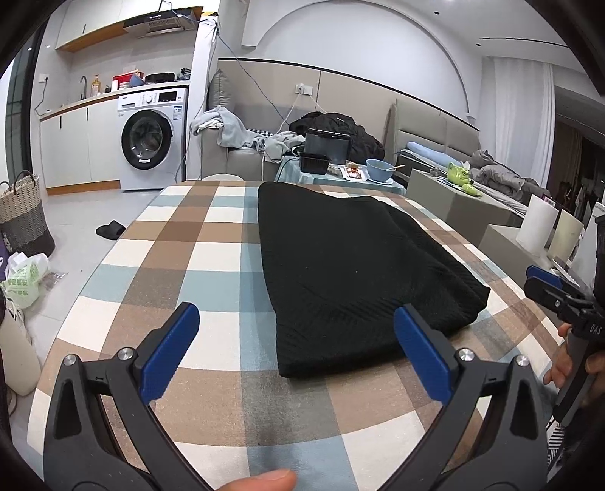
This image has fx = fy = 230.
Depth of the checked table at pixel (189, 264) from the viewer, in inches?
Approximately 12.4in.
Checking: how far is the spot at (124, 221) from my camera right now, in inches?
Roughly 59.2in.
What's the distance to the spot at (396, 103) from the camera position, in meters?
That's 2.910m.
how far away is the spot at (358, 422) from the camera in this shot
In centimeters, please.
Roughly 15.2cm.
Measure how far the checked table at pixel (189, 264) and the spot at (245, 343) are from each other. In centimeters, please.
Looks like 15.6cm.
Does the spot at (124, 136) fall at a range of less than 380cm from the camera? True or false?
true
